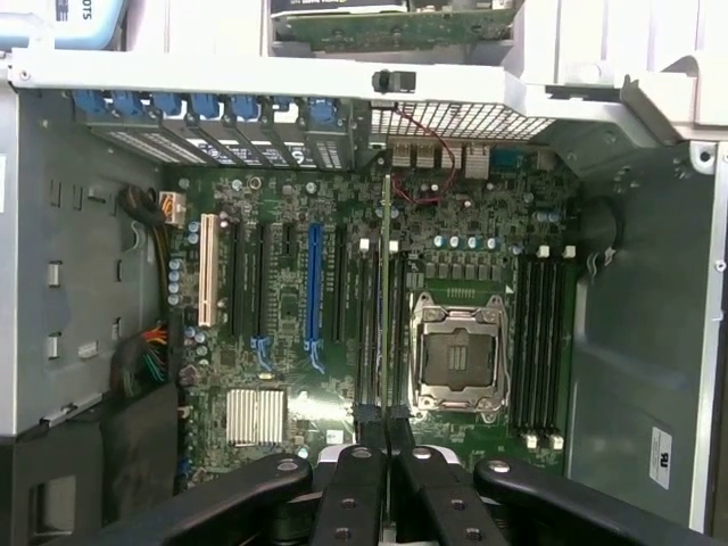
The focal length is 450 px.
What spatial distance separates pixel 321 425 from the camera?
1.176 feet

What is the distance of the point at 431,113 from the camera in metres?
0.26

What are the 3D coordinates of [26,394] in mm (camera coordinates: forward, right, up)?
(217, -165, -57)

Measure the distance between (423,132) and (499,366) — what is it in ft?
0.62

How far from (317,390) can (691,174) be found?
0.28 metres

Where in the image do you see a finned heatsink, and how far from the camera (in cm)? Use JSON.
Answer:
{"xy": [256, 415], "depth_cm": 34.9}

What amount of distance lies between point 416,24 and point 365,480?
0.29m

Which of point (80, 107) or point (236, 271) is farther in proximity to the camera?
point (236, 271)

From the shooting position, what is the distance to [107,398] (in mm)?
279

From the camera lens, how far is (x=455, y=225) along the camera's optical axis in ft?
1.15

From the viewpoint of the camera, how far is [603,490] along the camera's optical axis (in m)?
0.30

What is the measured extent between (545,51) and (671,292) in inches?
9.24

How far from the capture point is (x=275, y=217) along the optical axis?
0.35 m

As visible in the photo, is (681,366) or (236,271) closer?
(681,366)

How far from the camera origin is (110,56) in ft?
0.65

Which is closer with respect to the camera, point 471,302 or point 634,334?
point 634,334

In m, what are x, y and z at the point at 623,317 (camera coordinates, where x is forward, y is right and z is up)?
(0.290, 0.170, -0.026)

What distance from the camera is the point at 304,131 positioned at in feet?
0.79
